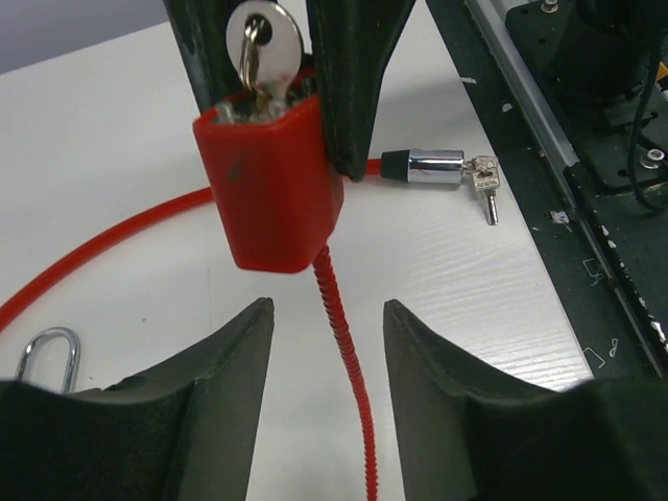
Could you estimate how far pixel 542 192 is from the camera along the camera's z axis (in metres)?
0.311

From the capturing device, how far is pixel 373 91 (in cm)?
8.3

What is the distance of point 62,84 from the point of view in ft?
1.515

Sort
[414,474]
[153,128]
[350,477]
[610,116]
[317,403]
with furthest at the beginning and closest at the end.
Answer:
[153,128] → [610,116] → [317,403] → [350,477] → [414,474]

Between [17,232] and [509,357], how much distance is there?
0.436m

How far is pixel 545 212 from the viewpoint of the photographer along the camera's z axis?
0.997 feet

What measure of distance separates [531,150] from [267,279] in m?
0.236

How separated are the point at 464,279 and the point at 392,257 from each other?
52 millimetres

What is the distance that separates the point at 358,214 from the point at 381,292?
0.067m

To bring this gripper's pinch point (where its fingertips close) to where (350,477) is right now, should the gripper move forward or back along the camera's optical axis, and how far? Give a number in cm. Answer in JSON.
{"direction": "forward", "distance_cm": 9.1}

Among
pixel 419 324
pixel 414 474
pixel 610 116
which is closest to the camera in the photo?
pixel 414 474

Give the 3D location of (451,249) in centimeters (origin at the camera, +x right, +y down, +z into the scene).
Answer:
(8.1, -0.4, 28.8)

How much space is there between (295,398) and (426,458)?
19.6 cm

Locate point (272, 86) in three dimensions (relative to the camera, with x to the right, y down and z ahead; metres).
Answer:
(-0.012, -0.032, 0.076)

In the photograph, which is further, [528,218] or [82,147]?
[82,147]

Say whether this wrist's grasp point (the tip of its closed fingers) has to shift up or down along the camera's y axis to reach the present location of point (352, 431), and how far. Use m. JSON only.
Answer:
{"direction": "down", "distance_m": 0.090}

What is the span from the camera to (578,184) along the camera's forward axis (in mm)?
288

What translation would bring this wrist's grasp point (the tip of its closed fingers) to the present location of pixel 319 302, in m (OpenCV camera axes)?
(-0.008, 0.014, 0.141)

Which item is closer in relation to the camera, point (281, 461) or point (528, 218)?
point (281, 461)

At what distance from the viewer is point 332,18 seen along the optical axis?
2.74 inches

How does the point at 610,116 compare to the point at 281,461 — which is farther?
the point at 610,116

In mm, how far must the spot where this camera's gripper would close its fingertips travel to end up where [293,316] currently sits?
145

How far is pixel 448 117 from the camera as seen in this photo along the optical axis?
0.337 meters

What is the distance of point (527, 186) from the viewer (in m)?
0.315

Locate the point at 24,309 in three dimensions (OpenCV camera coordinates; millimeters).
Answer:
(-263, 45, 338)

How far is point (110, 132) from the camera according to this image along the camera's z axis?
41.1 cm

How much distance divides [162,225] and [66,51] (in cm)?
35.7
